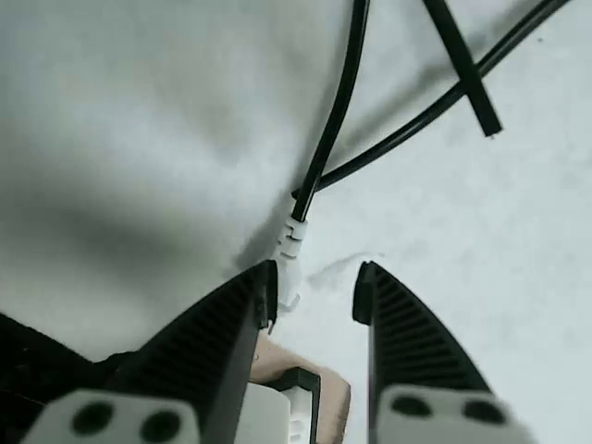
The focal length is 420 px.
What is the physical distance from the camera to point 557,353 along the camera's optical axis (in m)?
0.186

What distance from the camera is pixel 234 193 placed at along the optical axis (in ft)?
0.507

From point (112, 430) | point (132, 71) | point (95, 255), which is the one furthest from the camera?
point (95, 255)

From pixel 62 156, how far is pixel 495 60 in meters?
0.148

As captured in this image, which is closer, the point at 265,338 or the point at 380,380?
the point at 380,380

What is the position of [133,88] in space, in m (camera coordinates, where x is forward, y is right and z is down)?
(0.137, -0.056, -0.044)

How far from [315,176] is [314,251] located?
3.5cm

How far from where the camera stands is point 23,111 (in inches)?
5.62

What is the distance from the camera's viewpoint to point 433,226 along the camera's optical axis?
0.516 feet

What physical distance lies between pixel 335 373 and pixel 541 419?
0.354ft

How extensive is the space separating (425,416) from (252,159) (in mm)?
101

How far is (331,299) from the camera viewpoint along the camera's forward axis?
0.177 metres

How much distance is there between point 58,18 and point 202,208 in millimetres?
75

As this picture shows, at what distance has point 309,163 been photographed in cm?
14.7

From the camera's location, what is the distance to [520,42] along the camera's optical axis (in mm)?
122

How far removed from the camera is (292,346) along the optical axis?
0.629ft

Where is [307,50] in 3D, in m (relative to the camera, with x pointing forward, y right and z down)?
(0.129, 0.001, -0.053)

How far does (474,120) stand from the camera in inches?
5.41

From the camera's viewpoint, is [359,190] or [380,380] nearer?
[380,380]

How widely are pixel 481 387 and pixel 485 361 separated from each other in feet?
0.400

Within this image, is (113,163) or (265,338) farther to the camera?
(265,338)

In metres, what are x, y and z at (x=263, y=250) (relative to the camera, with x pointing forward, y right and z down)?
(0.167, -0.016, 0.011)

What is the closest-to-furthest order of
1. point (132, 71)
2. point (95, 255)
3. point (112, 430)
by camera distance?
point (112, 430) → point (132, 71) → point (95, 255)
